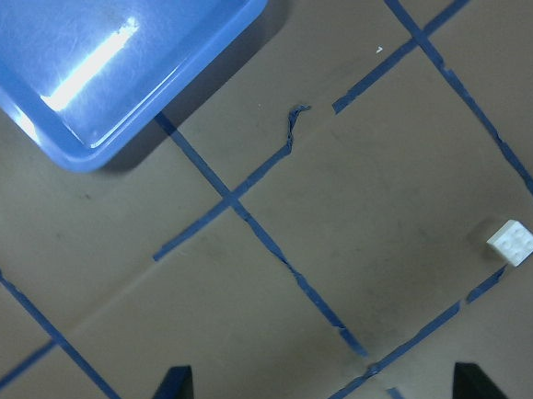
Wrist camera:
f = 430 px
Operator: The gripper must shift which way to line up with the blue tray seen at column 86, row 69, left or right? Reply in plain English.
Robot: Left.
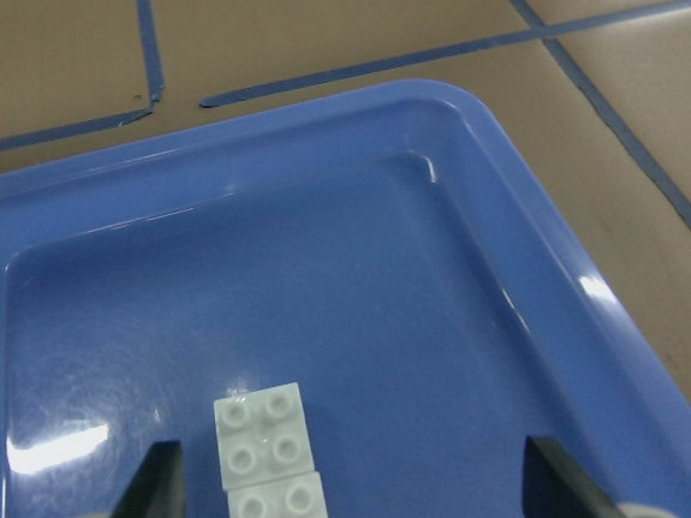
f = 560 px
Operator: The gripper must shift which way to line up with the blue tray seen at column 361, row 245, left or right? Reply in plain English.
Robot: Right.
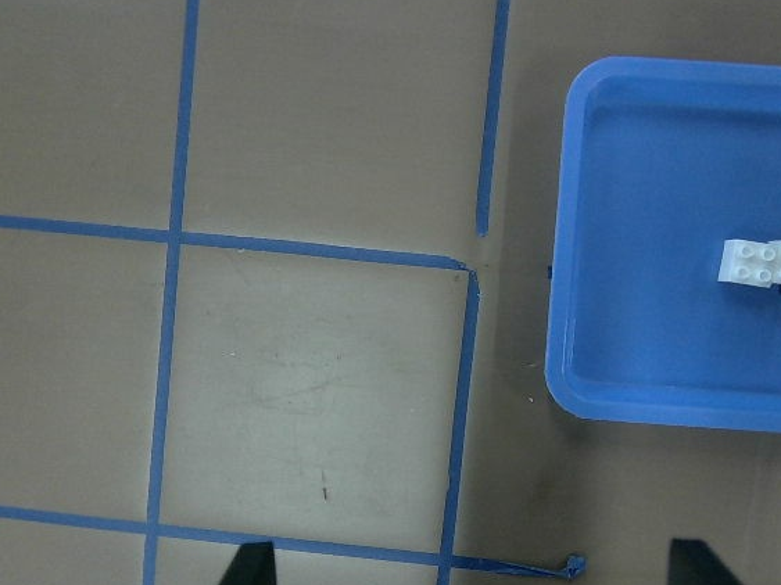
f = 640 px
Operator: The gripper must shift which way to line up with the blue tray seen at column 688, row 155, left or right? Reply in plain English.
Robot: Right.
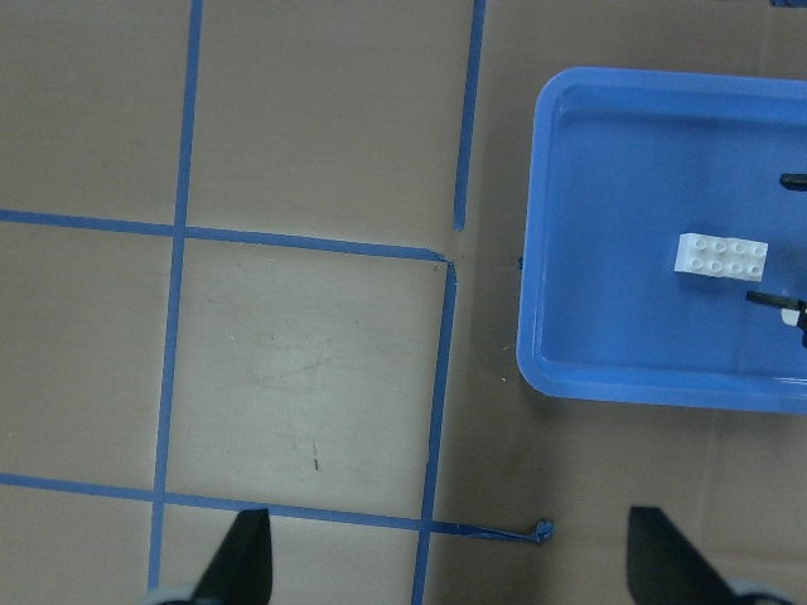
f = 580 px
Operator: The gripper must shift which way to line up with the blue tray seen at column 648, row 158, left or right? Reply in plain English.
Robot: Right.
